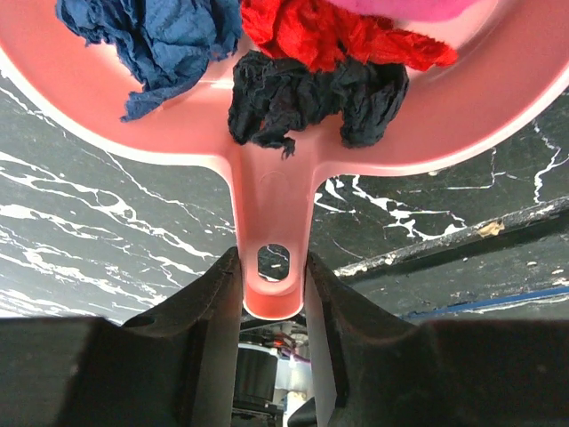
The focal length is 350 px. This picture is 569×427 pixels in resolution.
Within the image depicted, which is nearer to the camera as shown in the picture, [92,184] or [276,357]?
[92,184]

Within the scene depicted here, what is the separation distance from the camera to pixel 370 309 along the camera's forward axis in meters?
0.08

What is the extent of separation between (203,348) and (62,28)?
0.313 feet

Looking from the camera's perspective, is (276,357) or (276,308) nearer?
(276,308)

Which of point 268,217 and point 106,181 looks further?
point 106,181

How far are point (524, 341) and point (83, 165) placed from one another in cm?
19.0

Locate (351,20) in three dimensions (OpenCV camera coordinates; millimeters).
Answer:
(18, -48, 84)

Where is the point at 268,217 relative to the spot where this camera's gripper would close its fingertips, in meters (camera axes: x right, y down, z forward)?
(-0.001, -0.018, -0.023)

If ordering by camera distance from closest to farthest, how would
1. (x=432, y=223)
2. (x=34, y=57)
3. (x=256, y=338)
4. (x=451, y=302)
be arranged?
(x=34, y=57) → (x=432, y=223) → (x=451, y=302) → (x=256, y=338)

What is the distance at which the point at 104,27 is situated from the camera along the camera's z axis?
8.6 cm

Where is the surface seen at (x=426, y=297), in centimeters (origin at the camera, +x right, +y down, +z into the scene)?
(10.9, 6.0, 25.5)

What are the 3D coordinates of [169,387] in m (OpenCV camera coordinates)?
(-0.017, 0.026, 0.053)

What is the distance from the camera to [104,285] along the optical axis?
0.32 meters

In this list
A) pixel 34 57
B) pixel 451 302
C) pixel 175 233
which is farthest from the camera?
pixel 451 302

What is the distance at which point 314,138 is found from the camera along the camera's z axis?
10.8 centimetres

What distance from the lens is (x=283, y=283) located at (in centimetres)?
14.5

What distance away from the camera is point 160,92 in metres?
0.10

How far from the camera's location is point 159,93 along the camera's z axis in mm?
100

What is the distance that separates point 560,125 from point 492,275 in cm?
12.6

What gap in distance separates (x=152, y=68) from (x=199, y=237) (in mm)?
136

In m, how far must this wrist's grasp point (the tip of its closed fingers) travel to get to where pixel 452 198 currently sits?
0.09

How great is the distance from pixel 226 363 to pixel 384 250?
0.446 feet

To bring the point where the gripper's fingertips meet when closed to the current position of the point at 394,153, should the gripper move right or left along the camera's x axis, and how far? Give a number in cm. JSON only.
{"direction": "right", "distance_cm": 3.6}

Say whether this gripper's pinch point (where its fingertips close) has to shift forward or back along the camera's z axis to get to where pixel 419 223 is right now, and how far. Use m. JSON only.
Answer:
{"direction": "forward", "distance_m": 0.027}

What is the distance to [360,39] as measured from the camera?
0.08 metres

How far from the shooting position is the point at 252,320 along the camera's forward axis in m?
0.35

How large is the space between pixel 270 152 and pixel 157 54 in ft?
0.14
